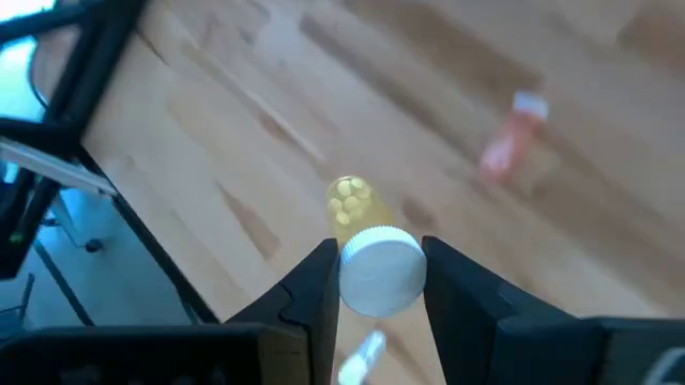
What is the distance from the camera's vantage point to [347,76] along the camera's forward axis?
13.37 inches

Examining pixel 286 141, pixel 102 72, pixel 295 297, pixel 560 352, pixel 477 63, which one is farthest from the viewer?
pixel 102 72

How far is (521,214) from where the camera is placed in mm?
282

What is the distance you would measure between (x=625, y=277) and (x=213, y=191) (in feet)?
1.319

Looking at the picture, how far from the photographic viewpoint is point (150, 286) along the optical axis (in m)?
0.476

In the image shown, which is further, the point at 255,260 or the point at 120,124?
the point at 120,124

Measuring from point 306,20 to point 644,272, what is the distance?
368mm

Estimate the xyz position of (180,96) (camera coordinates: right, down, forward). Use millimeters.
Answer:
(-210, -120, 428)

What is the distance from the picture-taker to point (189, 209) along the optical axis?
1.388ft

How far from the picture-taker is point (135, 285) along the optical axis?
0.493 meters

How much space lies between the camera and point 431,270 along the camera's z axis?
90 mm

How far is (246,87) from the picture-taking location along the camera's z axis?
0.387 m

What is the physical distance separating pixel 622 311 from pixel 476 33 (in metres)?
0.247

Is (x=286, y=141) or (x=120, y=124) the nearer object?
(x=286, y=141)

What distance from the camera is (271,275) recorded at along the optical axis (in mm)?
377

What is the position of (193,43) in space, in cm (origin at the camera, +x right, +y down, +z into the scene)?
(-19.1, -18.3, 41.9)

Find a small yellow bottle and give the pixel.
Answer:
(350, 201)

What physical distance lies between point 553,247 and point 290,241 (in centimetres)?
24.4
